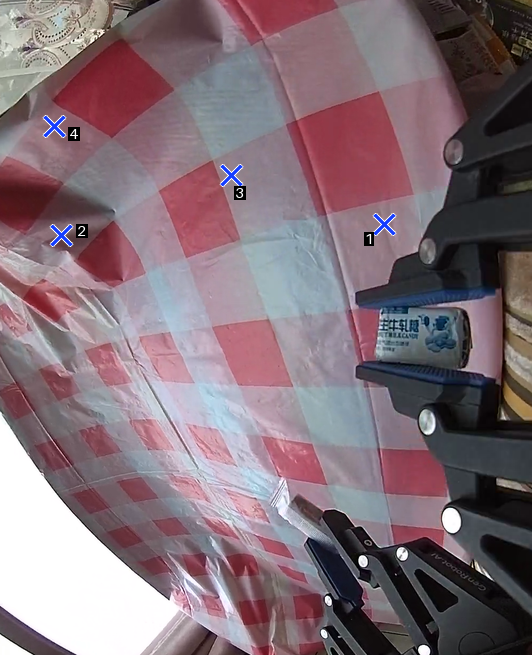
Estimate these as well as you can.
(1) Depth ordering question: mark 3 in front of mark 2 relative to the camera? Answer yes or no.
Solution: Yes.
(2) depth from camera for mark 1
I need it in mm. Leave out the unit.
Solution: 156
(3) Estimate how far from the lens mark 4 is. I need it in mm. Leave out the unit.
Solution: 147
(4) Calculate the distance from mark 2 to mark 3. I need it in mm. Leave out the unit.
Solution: 158
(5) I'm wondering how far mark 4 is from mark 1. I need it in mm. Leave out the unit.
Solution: 212
